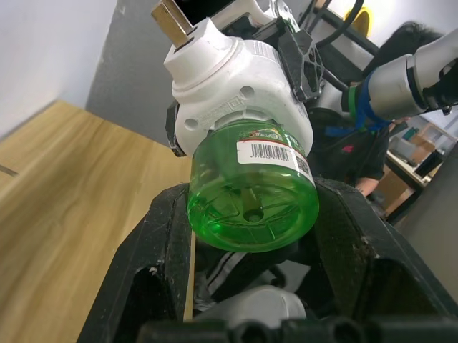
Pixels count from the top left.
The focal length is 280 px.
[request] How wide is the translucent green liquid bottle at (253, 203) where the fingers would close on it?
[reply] The translucent green liquid bottle at (253, 203): about 3.9 centimetres.
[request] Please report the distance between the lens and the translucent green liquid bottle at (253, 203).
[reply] That's 9.1 centimetres.
